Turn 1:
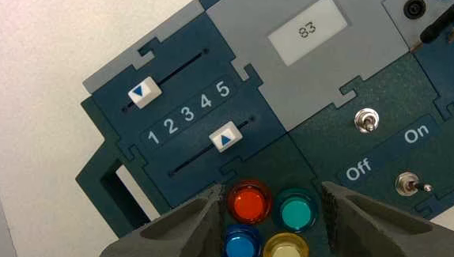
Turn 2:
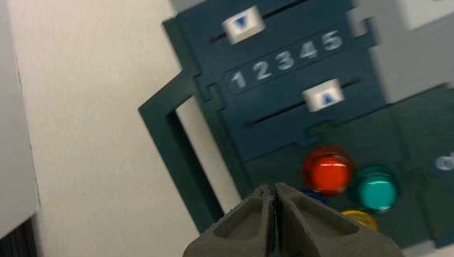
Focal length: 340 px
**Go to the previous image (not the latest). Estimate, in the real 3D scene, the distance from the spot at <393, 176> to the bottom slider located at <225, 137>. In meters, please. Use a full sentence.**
As the crow flies, the spot at <393, 176> to the bottom slider located at <225, 137> is 0.119 m.

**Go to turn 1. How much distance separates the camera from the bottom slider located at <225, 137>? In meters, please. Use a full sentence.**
Seen from the camera, the bottom slider located at <225, 137> lies at a depth of 0.224 m.

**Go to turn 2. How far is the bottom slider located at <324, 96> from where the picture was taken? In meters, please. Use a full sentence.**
The bottom slider located at <324, 96> sits 0.191 m from the camera.

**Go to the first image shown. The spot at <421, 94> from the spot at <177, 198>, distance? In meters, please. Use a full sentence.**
The vector from the spot at <421, 94> to the spot at <177, 198> has a length of 0.183 m.

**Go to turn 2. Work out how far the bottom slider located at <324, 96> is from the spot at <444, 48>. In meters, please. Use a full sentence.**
The real-world distance between the bottom slider located at <324, 96> and the spot at <444, 48> is approximately 0.079 m.

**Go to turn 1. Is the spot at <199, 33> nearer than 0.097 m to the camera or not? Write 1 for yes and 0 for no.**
0

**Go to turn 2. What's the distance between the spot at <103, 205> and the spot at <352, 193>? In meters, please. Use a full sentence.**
The direct distance between the spot at <103, 205> and the spot at <352, 193> works out to 0.235 m.

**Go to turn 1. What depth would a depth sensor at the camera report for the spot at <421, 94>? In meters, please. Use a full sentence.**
The estimated depth of the spot at <421, 94> from the camera is 0.222 m.

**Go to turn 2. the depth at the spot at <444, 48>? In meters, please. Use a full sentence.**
The z-distance from the camera to the spot at <444, 48> is 0.194 m.

